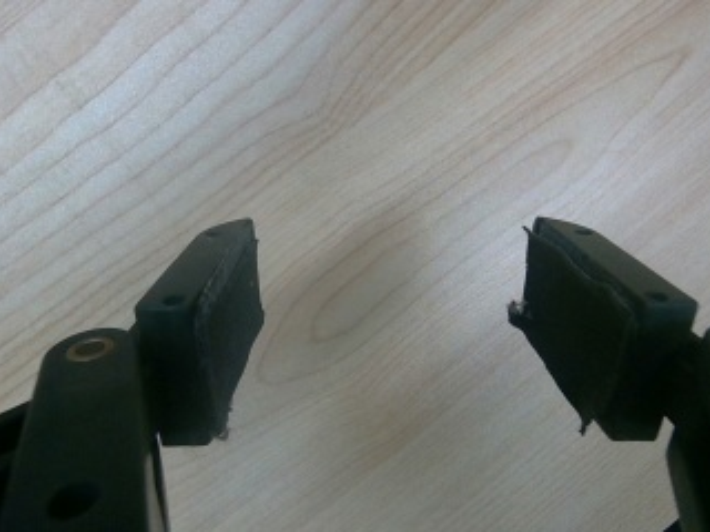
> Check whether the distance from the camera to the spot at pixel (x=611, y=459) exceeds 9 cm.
Yes
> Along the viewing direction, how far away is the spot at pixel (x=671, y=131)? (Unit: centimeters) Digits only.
15.7
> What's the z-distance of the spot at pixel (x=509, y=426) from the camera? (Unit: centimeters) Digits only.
16.1
